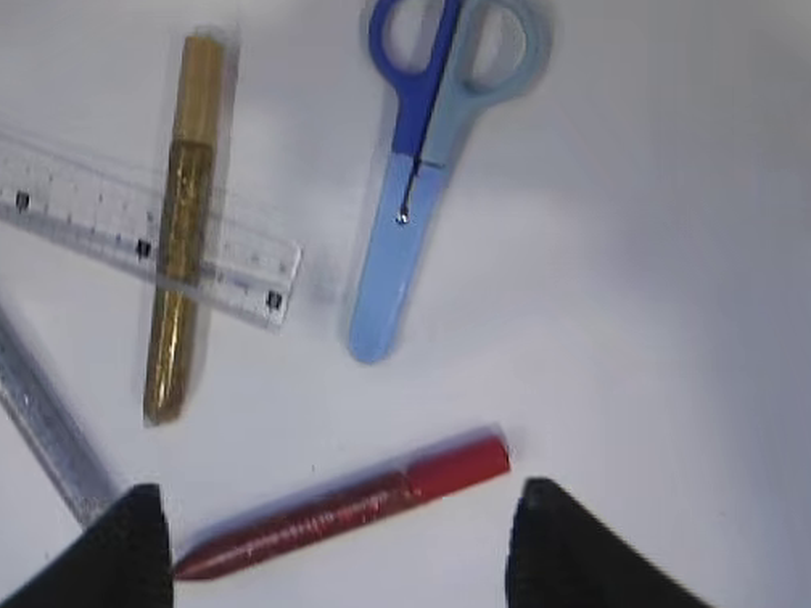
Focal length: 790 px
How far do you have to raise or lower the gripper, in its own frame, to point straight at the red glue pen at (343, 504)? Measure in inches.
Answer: 4 in down
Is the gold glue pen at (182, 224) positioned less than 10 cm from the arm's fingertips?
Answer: no
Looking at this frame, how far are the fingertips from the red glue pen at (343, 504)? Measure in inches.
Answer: roughly 6 in
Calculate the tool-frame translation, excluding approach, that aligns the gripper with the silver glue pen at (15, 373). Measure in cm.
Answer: 11 cm left, then 6 cm down
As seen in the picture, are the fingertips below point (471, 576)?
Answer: no
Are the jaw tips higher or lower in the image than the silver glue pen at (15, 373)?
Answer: lower
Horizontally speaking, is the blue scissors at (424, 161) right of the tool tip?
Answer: yes
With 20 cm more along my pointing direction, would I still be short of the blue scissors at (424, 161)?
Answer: no
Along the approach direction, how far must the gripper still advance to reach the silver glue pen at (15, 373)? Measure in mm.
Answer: roughly 160 mm
